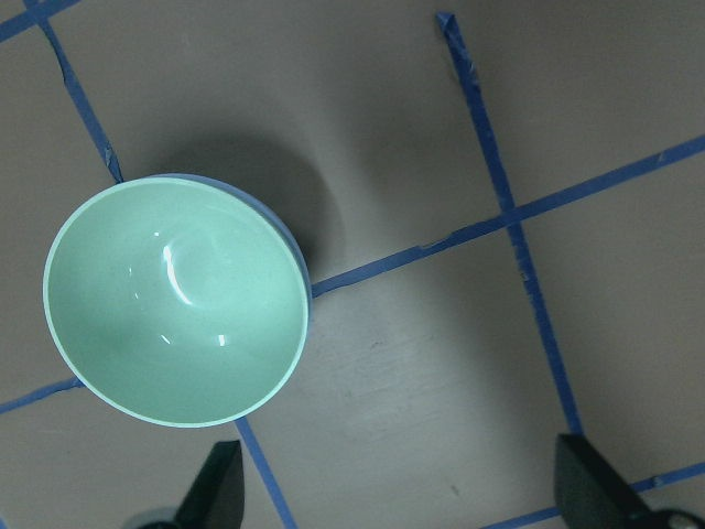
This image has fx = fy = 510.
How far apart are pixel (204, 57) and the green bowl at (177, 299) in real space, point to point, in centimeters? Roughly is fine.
16 cm.

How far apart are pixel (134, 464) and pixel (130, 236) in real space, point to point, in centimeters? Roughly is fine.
20 cm.

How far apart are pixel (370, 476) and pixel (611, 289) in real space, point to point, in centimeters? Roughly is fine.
23 cm.

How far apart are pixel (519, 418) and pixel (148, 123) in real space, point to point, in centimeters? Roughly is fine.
34 cm.

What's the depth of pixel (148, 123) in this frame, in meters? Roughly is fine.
0.34 m.

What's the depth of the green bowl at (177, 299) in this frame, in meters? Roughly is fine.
0.36 m.

